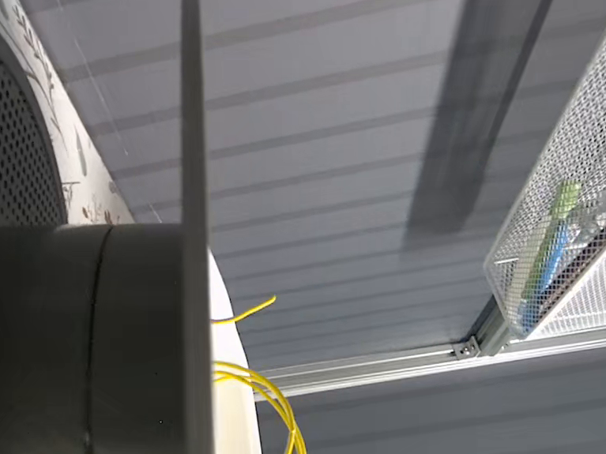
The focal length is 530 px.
Query: Need the farther of the spot at pixel [285, 56] and the spot at pixel [126, 168] from the camera.
Result: The spot at pixel [126, 168]
Query: I'd like the distance from the camera to the spot at pixel [571, 99]. (Unit: inches)
Result: About 17.2in
Query: From the camera, how far is the spot at pixel [155, 82] (inches)?
Result: About 15.2in
